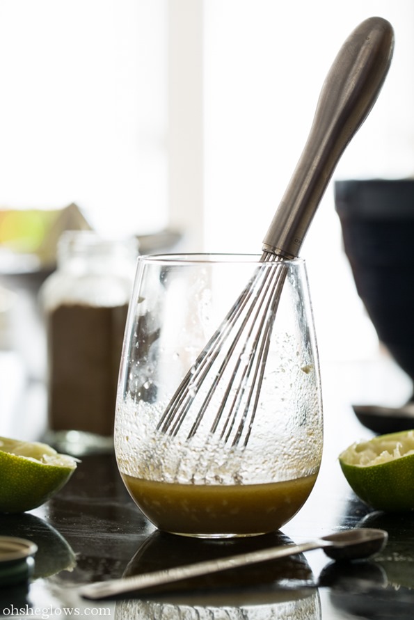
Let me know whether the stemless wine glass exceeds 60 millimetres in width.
yes
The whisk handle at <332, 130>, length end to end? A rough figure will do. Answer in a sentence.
The actual length of the whisk handle at <332, 130> is close to 101 millimetres.
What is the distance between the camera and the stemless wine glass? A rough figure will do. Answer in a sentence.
The range from the camera to the stemless wine glass is 544 millimetres.
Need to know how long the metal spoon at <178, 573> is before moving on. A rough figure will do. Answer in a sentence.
The length of the metal spoon at <178, 573> is about 112 millimetres.
